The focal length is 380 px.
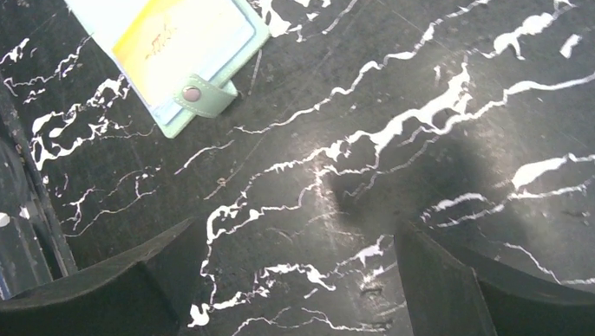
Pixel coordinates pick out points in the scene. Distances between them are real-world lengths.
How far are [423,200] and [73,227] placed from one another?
0.915 ft

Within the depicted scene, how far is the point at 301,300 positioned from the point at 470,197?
0.123m

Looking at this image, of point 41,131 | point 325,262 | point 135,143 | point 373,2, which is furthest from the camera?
point 41,131

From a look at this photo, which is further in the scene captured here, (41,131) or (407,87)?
(41,131)

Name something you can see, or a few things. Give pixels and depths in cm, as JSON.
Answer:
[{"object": "holder", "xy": [205, 99], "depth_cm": 22.5}]

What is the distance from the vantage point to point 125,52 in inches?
10.42

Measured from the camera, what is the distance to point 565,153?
0.188 m

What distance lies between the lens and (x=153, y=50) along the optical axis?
0.256 metres

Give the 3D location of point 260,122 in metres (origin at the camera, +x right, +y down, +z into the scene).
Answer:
(-0.024, -0.029, 0.246)

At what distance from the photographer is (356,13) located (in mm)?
219

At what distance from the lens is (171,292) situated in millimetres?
109

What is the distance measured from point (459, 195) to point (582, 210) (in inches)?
2.33

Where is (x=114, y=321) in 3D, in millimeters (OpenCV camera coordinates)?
(-38, 32, 77)

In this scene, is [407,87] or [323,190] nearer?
[407,87]

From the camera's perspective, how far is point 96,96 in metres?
0.293

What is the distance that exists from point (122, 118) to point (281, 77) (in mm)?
132

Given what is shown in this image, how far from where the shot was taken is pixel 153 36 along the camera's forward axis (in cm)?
25.5

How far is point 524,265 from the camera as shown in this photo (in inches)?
7.78
